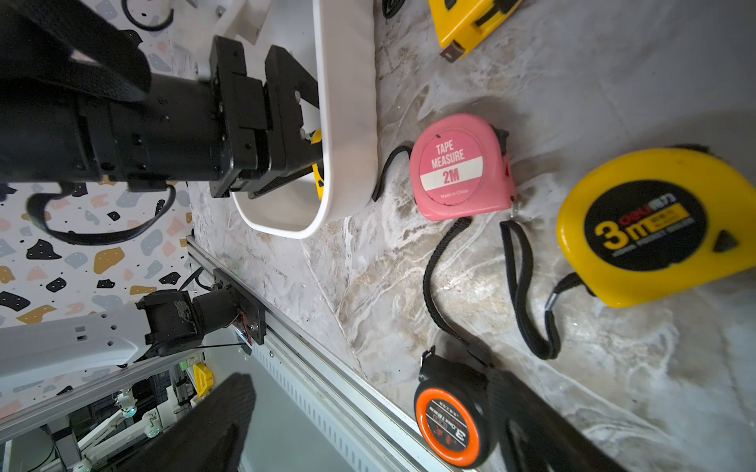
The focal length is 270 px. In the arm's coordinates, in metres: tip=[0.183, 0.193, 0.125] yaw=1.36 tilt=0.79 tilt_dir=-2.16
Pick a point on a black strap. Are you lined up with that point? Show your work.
Black strap: at (403, 148)
Where the gripper would land if lowered vertically: (492, 291)
Offset right in the picture ≈ -0.070 m
Offset up in the picture ≈ 0.088 m
Picture right, in the arm's axes = (cos(yaw), sin(yaw)) = (cos(1.36), sin(1.36)) = (0.209, 0.978)
Picture up, in the arm's axes = (-sin(yaw), cos(yaw)) = (-0.978, 0.209)
Move = offset right * picture right + offset up * picture up = -0.070 * (0.209, 0.978) + 0.088 * (-0.978, 0.209) = (-0.101, -0.050) m
Target = tip + move = (0.183, 0.193) + (-0.101, -0.050) = (0.082, 0.143) m
Distance to move = sqrt((-0.101)^2 + (-0.050)^2) = 0.113 m
Lined up (within 0.02 m)? 0.113 >= 0.02, so no
